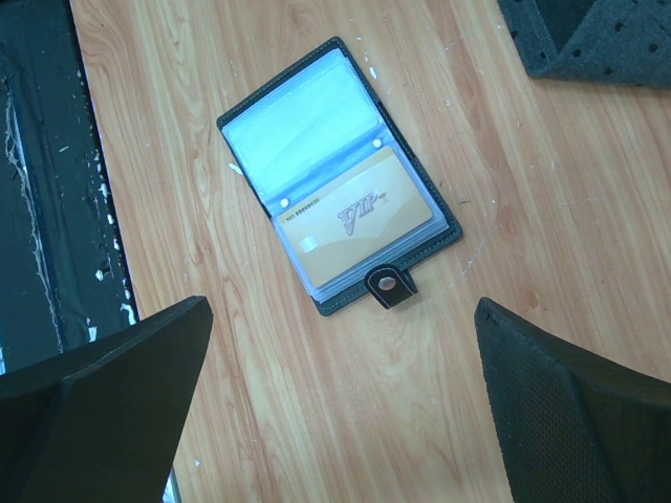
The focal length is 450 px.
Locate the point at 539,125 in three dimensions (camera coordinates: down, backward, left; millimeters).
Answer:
(-76, -266, -124)

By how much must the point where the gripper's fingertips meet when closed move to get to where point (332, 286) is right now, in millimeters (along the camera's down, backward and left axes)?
(3, -132, 2)

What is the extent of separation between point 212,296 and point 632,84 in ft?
0.96

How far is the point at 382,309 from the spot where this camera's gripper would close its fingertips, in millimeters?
139

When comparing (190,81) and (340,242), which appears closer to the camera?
(340,242)

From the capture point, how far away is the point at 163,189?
1.087ft

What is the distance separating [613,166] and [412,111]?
0.12m

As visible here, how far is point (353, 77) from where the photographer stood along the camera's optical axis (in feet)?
0.95

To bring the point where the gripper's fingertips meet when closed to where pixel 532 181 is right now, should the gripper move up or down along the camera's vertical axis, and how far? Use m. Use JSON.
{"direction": "up", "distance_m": 0.061}

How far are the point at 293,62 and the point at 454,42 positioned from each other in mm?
109

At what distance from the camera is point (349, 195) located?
280 millimetres

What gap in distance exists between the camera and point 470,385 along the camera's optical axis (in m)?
0.27

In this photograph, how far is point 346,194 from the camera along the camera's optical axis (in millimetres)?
281

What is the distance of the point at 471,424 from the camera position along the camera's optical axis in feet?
0.87

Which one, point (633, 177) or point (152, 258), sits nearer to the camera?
point (633, 177)

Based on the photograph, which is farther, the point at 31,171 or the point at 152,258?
the point at 31,171

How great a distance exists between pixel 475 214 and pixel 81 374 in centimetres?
23.4

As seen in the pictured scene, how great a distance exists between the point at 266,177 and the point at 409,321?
0.432 feet

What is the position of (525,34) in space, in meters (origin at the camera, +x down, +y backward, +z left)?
(-0.133, -0.268, -0.116)

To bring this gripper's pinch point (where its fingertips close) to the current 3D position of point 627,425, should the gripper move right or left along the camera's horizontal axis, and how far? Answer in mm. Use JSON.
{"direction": "right", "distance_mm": 41}

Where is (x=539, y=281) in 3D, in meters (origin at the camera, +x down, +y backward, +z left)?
(0.018, -0.261, -0.121)

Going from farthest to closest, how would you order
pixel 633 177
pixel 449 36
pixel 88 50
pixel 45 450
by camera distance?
pixel 88 50
pixel 449 36
pixel 633 177
pixel 45 450

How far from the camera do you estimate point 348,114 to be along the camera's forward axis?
0.29 m

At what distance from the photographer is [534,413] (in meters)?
0.10

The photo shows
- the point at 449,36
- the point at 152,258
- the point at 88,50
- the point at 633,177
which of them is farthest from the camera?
the point at 88,50

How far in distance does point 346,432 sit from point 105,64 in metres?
0.32

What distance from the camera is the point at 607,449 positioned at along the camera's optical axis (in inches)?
2.67
